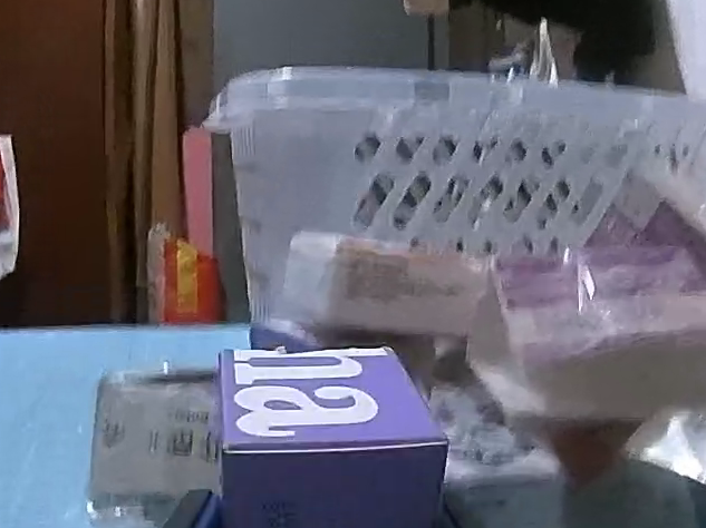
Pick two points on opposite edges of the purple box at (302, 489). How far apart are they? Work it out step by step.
Actual span ≈ 3.5 cm
Endpoints: (221, 490), (440, 488)
Apparent span = √((440 - 221)² + (490 - 488)²) = 219 px
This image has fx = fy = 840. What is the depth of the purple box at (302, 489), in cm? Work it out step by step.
Depth = focal length · actual span / apparent span = 840 · 3.5 / 219 = 13.4 cm
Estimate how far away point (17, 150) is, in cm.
235.5
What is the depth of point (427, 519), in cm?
13.1
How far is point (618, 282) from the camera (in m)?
0.21
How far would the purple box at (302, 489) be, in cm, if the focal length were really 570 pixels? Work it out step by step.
Depth = focal length · actual span / apparent span = 570 · 3.5 / 219 = 9.1 cm
